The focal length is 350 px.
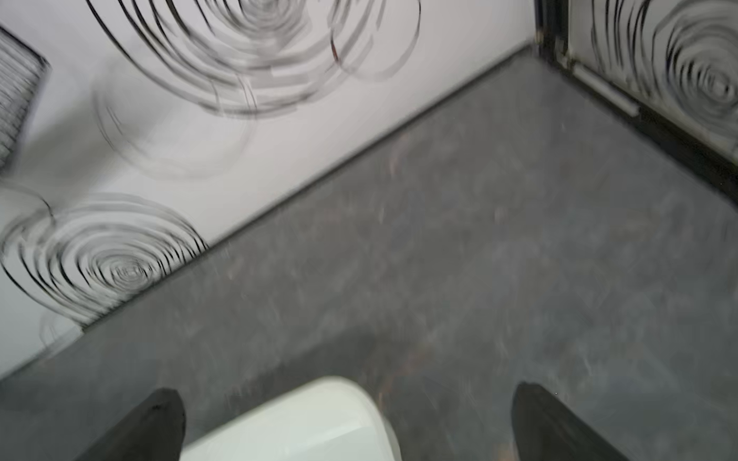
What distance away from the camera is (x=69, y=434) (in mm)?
508

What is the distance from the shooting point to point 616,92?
0.45 meters

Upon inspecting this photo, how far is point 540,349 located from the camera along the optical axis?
1.045 feet

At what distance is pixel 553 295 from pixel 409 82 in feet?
1.05

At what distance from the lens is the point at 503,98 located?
0.46 metres

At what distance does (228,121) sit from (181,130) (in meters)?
0.06

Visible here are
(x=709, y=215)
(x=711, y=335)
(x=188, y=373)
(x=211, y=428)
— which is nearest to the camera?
(x=711, y=335)

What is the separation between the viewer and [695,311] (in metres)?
0.29

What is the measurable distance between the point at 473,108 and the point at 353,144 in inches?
7.09

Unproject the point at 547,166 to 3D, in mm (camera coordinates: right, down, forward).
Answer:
(190, -66, 390)

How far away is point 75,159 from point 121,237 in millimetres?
147

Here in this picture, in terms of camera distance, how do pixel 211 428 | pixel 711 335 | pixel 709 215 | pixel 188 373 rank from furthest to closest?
pixel 188 373, pixel 211 428, pixel 709 215, pixel 711 335

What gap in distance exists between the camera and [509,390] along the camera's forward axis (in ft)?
1.03

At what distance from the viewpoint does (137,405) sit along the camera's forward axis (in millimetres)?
479

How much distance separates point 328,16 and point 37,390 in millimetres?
744

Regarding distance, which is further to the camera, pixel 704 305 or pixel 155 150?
pixel 155 150

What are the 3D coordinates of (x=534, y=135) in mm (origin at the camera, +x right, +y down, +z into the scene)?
(189, -105, 415)

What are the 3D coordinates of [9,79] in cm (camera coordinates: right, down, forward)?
(-38.4, -15.0, 34.1)

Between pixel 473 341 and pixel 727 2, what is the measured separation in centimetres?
33.4

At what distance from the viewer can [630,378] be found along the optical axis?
0.29 meters

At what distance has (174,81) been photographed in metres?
0.41

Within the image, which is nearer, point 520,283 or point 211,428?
point 520,283

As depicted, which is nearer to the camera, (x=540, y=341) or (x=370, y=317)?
(x=540, y=341)
